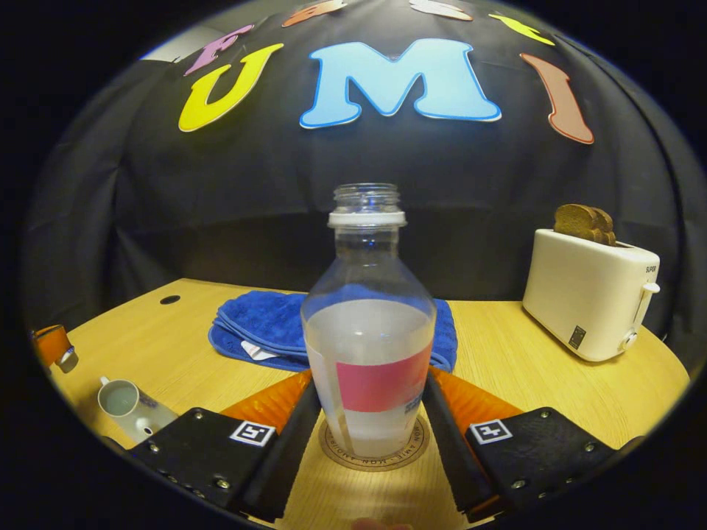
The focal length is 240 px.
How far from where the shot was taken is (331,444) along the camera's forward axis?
0.132 meters

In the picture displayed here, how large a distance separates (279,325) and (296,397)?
203 millimetres

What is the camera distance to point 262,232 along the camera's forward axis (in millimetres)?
459

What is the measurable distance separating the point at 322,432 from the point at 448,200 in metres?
0.387

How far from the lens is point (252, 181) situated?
1.414 feet

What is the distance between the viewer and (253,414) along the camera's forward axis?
8.4 centimetres

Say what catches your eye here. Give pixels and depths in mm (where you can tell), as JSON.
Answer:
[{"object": "worktop", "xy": [532, 367], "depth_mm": 192}, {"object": "white teapot", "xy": [132, 409]}, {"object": "blue towel", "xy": [266, 331], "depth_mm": 285}, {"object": "water bottle", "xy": [369, 324]}, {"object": "round coaster", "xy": [373, 465]}]

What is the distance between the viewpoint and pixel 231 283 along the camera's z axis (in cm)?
53.9

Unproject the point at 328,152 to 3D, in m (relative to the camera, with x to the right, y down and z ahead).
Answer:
(-0.048, -0.228, 0.380)

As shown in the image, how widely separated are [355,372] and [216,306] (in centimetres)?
45.4

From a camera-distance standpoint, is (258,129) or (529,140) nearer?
(529,140)

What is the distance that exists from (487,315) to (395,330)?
0.331 m

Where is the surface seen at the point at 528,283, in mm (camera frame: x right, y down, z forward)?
(299, 35, 325)

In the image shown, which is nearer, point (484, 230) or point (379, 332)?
point (379, 332)

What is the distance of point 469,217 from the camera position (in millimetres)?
349

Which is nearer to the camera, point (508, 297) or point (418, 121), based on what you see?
point (418, 121)

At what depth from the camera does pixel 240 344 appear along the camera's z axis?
275mm

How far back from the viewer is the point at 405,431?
115mm
